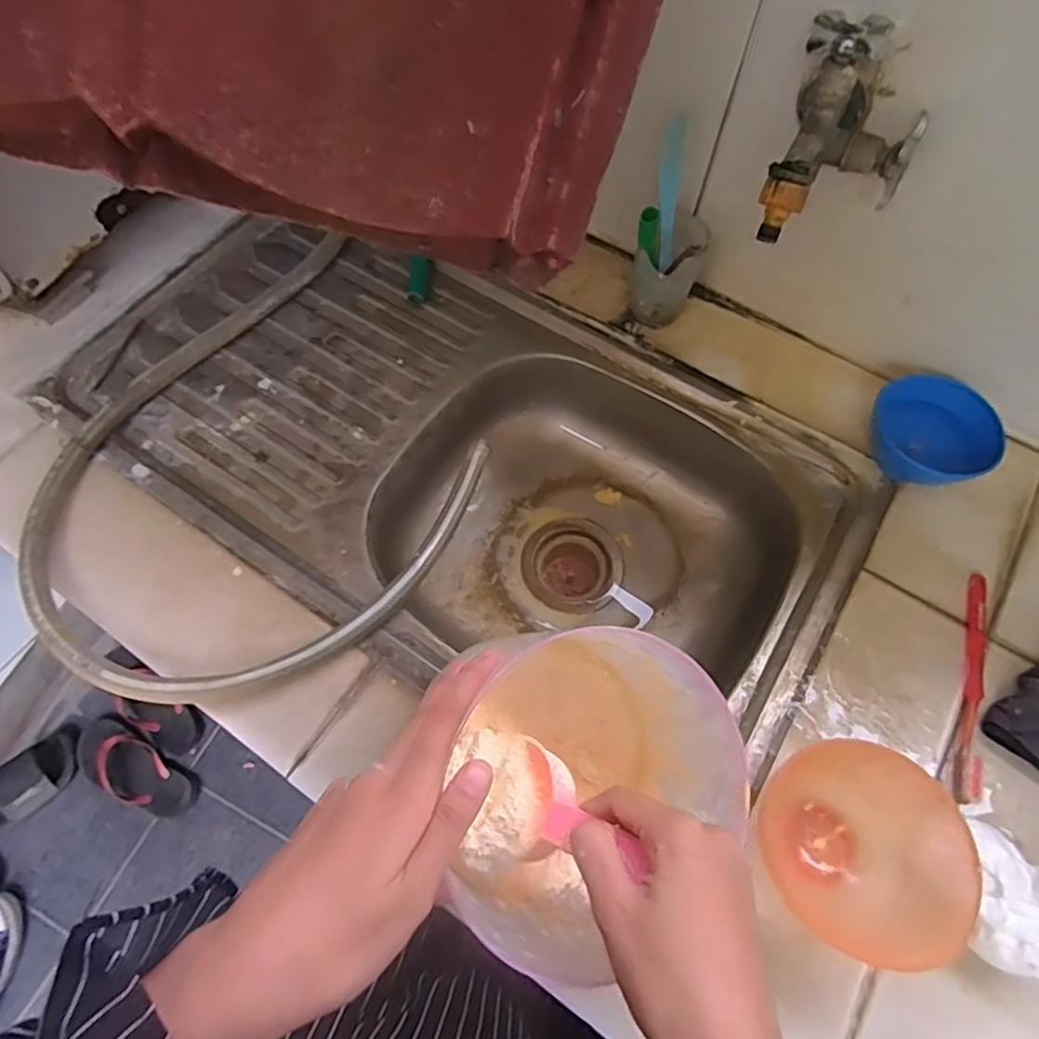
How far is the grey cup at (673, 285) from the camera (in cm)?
61.8
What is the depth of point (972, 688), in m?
0.47
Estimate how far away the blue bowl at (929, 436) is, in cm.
54.9
